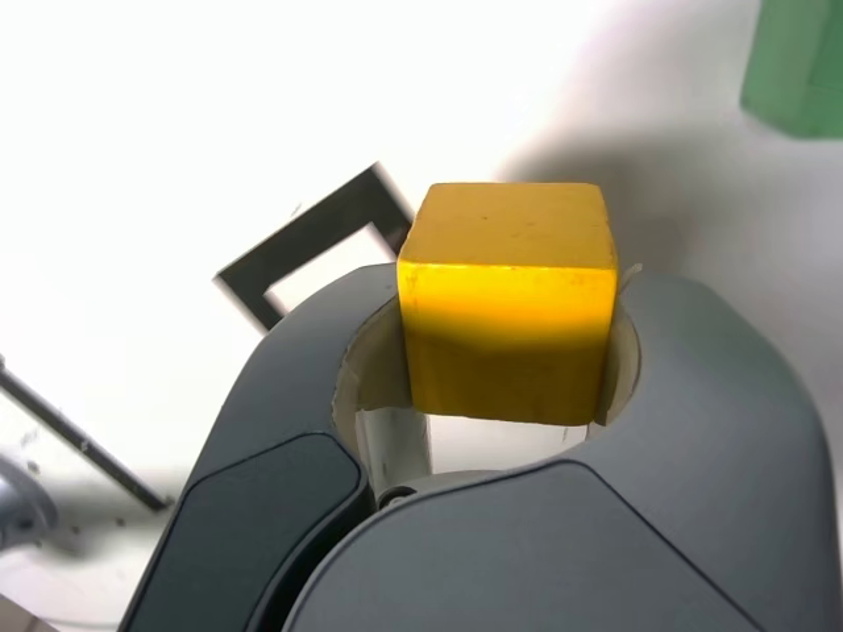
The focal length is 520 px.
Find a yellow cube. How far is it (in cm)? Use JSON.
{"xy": [507, 299], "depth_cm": 9.3}
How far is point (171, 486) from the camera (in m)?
0.34
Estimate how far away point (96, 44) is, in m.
0.19
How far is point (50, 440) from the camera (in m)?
0.33
